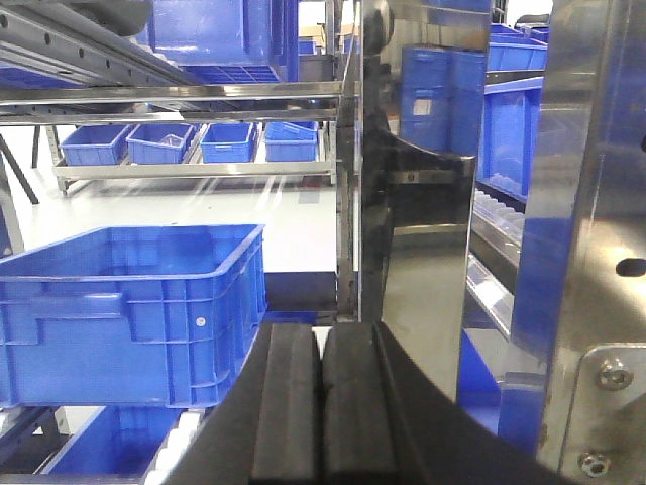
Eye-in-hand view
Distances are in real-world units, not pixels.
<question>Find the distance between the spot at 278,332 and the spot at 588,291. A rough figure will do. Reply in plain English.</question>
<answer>Roughly 16 centimetres in a straight line.</answer>
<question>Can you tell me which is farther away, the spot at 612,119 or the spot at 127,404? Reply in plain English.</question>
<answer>The more distant is the spot at 127,404.</answer>
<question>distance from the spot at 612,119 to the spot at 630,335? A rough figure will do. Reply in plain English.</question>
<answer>Somewhere around 9 centimetres.</answer>
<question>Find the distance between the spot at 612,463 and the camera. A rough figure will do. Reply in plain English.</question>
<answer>The spot at 612,463 sits about 24 centimetres away.</answer>
